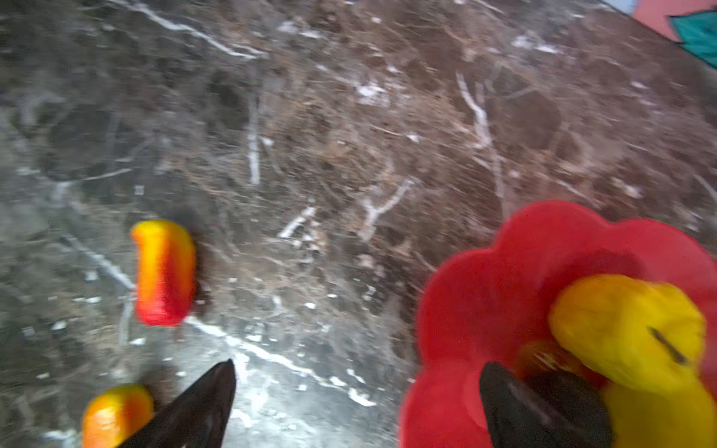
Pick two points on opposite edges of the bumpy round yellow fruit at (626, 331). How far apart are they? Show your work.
True size ~ 6.4 cm
Edge pixels: (617, 382), (636, 279)
Apparent size = sqrt((636 - 617)**2 + (382 - 279)**2) = 105 px
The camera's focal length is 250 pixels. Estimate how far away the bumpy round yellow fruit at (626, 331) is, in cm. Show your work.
Distance from the camera = focal length * true size / apparent size = 250 * 6.4 / 105 = 15.2 cm
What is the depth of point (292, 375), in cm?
20.1
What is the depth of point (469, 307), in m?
0.200
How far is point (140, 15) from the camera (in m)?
0.272
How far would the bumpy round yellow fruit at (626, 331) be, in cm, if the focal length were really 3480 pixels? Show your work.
Distance from the camera = focal length * true size / apparent size = 3480 * 6.4 / 105 = 212.1 cm
